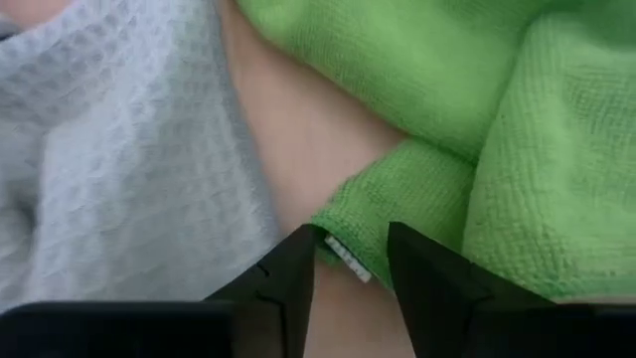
**Question:** What's the camera depth reading for the grey towel at (109, 149)?
**Answer:** ~9.8 centimeters.

**Question:** What distance is point (334, 303) from the camera at?
**Answer:** ~11.4 centimeters.

**Question:** Point (229, 292) or point (385, 305): which one is farther away from the camera?
**Answer:** Point (385, 305).

**Question:** Is point (294, 284) nearer to the point the photo was taken from than point (83, 149)?
**Answer:** Yes.

**Question:** Estimate the distance that separates the grey towel at (109, 149) and point (334, 303).
**Answer:** ~8.9 centimeters.

**Question:** Let me know whether point (73, 292) is farther from the camera than 20 centimeters.
**Answer:** No.

**Question:** Estimate how far from the lens point (202, 121) is.
**Answer:** ~11.5 centimeters.

**Question:** Measure point (202, 121) to point (73, 292), straight line.
**Answer:** ~6.4 centimeters.

